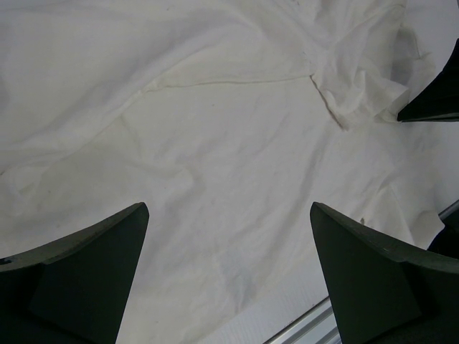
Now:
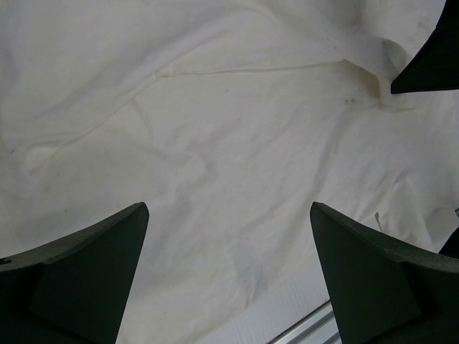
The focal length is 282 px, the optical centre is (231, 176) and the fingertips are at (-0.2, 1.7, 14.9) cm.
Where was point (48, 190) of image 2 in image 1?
[39, 207]
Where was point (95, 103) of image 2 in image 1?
[84, 122]
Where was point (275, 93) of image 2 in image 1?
[260, 105]
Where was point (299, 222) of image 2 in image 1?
[286, 230]
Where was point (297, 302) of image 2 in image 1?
[285, 308]
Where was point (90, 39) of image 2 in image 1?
[78, 60]
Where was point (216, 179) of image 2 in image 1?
[204, 191]
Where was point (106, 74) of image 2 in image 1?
[94, 93]
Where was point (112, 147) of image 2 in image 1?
[102, 163]
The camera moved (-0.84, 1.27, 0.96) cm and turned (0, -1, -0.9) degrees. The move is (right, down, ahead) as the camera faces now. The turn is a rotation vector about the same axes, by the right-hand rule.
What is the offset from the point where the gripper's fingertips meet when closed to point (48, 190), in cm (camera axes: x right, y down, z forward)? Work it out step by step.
In image 1: (39, 207)
Lens distortion: small
With the camera's turn undone = (39, 207) rotated by (0, 1, 0.9) degrees = (46, 204)
Parallax in y = 204 - 190 = 14 px
Pixels from centre = 204 - 176 = 28 px
Depth = (focal length * move down - pixels from centre * move ahead) / parallax = (282 * 1.27 - 28 * 0.96) / 14 = (358.14 - 26.88) / 14 = 331.26 / 14 = 23.7 cm
Right of the camera: about -15.6 cm
Down from the camera: about 1.2 cm
From the fingertips = (right, down, depth) - fingertips = (-15.6, 1.2, 23.7) - (-0.2, 1.7, 14.9) = (-15.4, -0.5, 8.8) cm
Would the fingertips close on that exact spot? no
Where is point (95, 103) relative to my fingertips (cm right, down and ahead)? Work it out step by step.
In image 1: (84, 122)
Lens distortion: small
With the camera's turn undone = (84, 122) rotated by (0, 1, 0.9) degrees = (91, 120)
Parallax in y = 120 - 103 = 17 px
Pixels from centre = 120 - 176 = -56 px
Depth = (focal length * move down - pixels from centre * move ahead) / parallax = (282 * 1.27 - (-56) * 0.96) / 17 = (358.14 - (-53.76)) / 17 = 411.9 / 17 = 24.2 cm
Right of the camera = (x - centre x) * depth / focal length = (95 - 231) * 24.2 / 282 = -11.7 cm
Down from the camera = (y - centre y) * depth / focal length = (103 - 176) * 24.2 / 282 = -6.3 cm
From the fingertips = (right, down, depth) - fingertips = (-11.7, -6.3, 24.2) - (-0.2, 1.7, 14.9) = (-11.5, -8.0, 9.3) cm
Would the fingertips close on that exact spot? no
